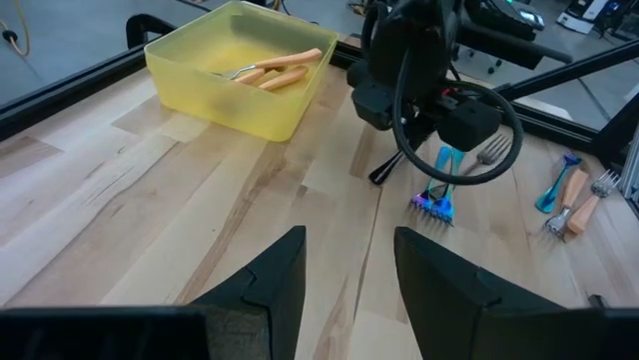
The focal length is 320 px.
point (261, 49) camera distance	57 cm
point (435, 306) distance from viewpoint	8 cm
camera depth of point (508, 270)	33 cm
